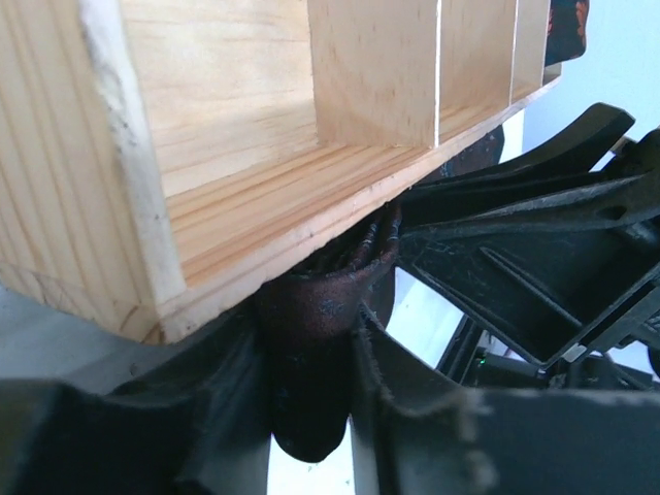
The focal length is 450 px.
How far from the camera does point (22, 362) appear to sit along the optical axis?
0.298ft

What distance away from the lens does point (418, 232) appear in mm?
173

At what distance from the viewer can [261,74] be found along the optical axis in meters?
0.14

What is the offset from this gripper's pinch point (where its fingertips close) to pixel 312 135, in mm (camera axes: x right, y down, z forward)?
(1, -59, 14)

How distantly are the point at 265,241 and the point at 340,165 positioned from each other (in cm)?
6.0

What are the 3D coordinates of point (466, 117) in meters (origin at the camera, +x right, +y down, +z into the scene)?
(0.062, -0.059, 0.202)

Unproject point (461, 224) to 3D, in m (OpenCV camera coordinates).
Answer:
(0.050, -0.009, 0.171)

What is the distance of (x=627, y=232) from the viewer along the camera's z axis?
0.524ft

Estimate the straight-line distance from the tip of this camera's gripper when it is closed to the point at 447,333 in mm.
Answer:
255

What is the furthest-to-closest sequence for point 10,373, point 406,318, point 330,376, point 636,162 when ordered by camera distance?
point 406,318
point 636,162
point 330,376
point 10,373

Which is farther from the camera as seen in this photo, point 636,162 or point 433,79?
point 636,162

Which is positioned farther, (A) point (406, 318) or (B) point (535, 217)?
(A) point (406, 318)

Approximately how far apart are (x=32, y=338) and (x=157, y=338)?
4.9 centimetres

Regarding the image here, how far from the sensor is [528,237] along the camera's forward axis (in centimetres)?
16.9

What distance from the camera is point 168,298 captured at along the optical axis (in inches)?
2.39

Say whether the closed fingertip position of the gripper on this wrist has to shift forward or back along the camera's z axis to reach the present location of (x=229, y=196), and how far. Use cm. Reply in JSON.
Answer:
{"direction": "back", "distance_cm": 4.0}

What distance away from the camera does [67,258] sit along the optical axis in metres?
0.07

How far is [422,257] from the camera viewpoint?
17.7 cm

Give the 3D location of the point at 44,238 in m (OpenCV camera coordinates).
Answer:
(-0.043, -0.001, 0.067)

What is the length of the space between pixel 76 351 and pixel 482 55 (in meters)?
0.22

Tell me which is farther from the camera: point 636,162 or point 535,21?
point 535,21

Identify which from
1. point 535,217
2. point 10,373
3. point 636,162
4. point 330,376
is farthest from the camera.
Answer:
point 636,162

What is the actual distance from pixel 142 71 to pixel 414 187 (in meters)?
0.14

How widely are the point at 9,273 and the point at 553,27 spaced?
360 mm

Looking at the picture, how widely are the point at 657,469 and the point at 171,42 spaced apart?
118 mm

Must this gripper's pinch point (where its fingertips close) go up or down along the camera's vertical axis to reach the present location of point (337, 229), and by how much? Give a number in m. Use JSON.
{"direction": "up", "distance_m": 0.023}

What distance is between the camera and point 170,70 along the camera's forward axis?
0.11m
